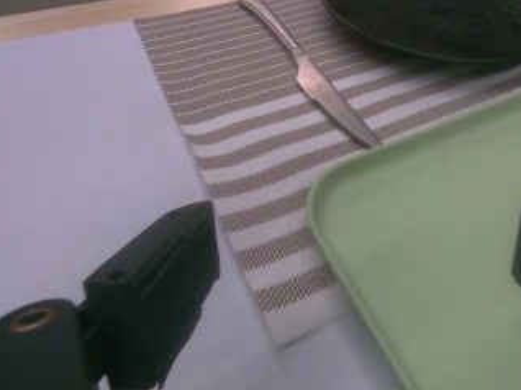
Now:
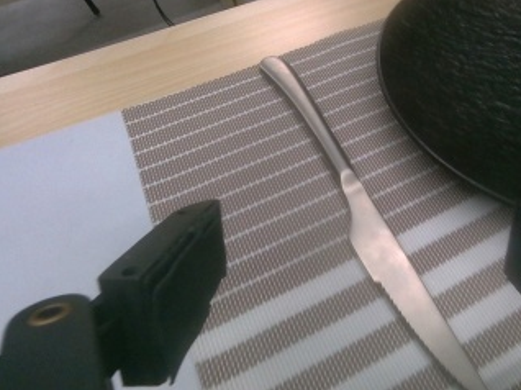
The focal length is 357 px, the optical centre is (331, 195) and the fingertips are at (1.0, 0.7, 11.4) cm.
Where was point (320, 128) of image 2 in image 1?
[280, 29]
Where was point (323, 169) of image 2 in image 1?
[286, 60]
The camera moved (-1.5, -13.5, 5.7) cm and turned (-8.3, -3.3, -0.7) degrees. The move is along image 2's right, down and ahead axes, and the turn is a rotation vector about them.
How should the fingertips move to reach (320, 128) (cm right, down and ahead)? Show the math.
Match in image 1: (280, 29)
Lens distortion: small
Corrected for the turn = (280, 29) rotated by (8.3, 3.3, 0.7) degrees = (300, -38)
Disparity in y = -38 - 128 = -166 px
Pixels from centre = -38 - 195 = -233 px
Depth = (focal length · move down - pixels from centre · move ahead) / disparity = (357 · (-13.5) - (-233) · 5.7) / (-166) = (-4819.5 - (-1328.1)) / (-166) = -3491.4 / (-166) = 21.0 cm
Right of the camera = (x - centre x) · depth / focal length = (320 - 331) · 21.0 / 357 = -0.6 cm
Down from the camera = (y - centre y) · depth / focal length = (128 - 195) · 21.0 / 357 = -3.9 cm
Offset = (right, down, depth) - fingertips = (-0.6, -3.9, 21.0) - (1.0, 0.7, 11.4) = (-1.6, -4.6, 9.6) cm
Between the fingers? no
